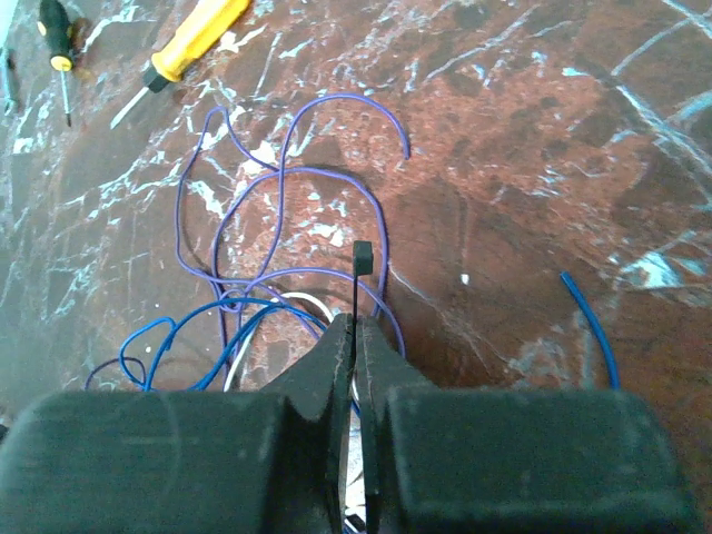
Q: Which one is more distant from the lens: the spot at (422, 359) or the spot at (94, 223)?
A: The spot at (94, 223)
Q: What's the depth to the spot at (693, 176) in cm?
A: ~11.2 cm
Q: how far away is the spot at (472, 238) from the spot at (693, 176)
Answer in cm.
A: ~6.1 cm
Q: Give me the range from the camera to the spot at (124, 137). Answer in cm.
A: ~30.7 cm
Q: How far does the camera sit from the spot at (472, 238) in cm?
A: ~14.4 cm
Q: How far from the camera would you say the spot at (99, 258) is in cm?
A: ~29.4 cm
